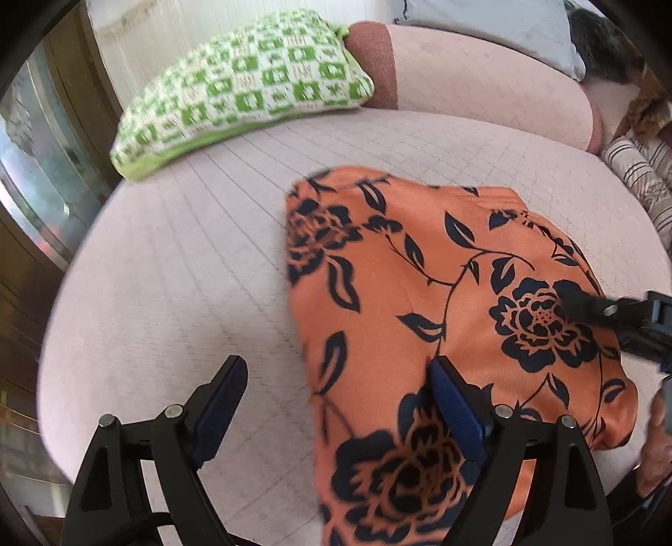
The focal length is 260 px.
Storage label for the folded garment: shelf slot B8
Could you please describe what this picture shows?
Black gripper jaws are reaching toward a piece of fabric with a dark floral print, lying on a pale quilted surface with cushions behind it.

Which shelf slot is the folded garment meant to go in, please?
Slot B8

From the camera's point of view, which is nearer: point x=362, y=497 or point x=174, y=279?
point x=362, y=497

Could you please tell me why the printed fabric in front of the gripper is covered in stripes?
It isn't striped; it has a pattern of dark flowers and leaves.

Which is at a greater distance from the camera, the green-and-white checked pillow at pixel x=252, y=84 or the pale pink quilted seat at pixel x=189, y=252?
green-and-white checked pillow

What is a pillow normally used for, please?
It is normally used to support the head while resting or sleeping.

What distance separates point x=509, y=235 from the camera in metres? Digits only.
0.152

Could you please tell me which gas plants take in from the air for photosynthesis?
Carbon dioxide

